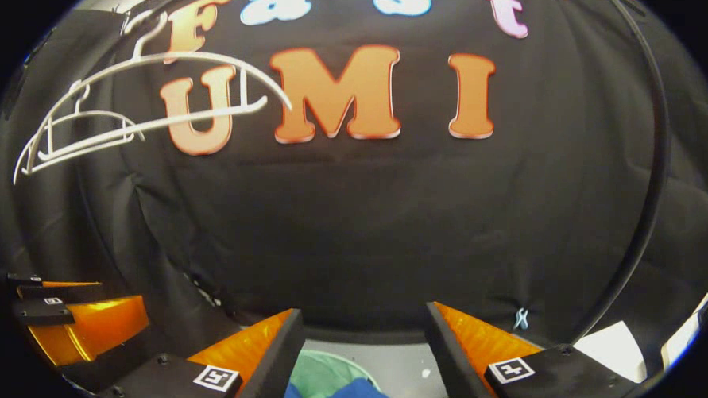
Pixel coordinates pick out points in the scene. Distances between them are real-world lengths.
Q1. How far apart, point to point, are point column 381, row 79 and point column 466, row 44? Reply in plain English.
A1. The segment joining point column 381, row 79 and point column 466, row 44 has a length of 12.7 inches.

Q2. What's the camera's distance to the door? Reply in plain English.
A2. I can't tell, because I don't see any door.

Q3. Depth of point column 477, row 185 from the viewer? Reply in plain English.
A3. Point column 477, row 185 sits 29.8 inches from the camera.

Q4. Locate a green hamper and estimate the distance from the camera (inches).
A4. column 321, row 370, 23.0 inches

